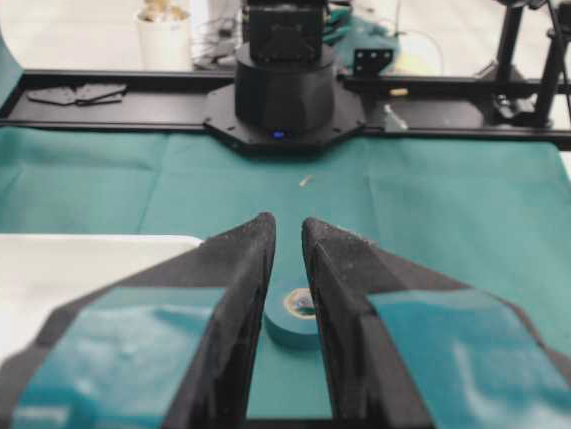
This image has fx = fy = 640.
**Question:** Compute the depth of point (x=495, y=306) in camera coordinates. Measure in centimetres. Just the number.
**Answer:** 9.6

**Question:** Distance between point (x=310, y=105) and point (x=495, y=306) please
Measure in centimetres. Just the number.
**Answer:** 69.8

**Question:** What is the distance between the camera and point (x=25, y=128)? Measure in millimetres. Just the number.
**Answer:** 819

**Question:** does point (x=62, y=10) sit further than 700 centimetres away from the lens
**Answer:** nope

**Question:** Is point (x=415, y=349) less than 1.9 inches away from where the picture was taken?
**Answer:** nope

